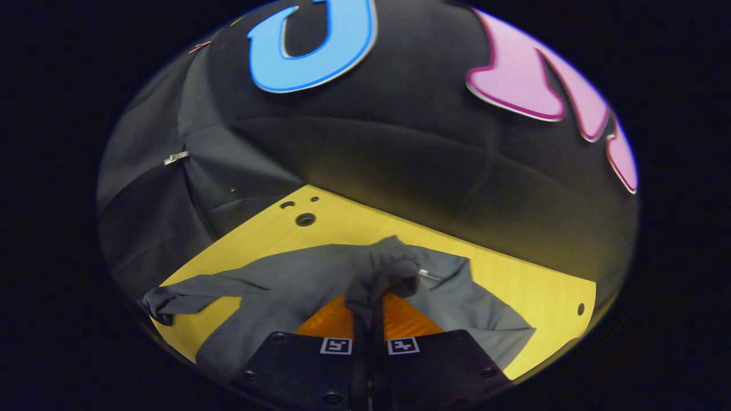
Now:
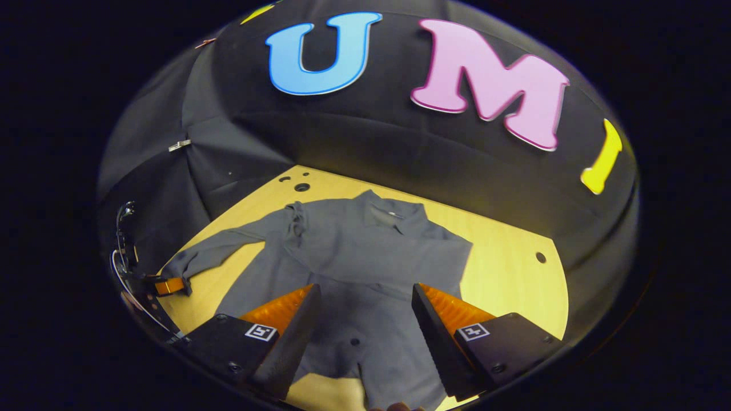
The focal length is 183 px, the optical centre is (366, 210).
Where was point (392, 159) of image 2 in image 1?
[432, 191]
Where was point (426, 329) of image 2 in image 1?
on the gripper
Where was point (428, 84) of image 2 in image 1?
[495, 62]
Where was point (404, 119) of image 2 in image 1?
[454, 126]
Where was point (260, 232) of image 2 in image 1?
[242, 285]
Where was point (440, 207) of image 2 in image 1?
[489, 258]
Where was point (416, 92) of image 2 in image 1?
[475, 76]
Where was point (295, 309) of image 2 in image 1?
on the gripper
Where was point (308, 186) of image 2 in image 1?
[316, 216]
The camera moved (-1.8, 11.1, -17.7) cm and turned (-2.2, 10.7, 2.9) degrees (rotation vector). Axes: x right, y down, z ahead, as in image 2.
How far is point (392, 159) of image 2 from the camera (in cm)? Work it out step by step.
Match in image 1: (432, 191)
Lens distortion: too large to triangulate
Depth by eye ≈ 51.2 cm
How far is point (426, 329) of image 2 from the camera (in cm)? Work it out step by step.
Match in image 1: it moves with the camera, so can't triangulate
Depth by eye ≈ 9.2 cm
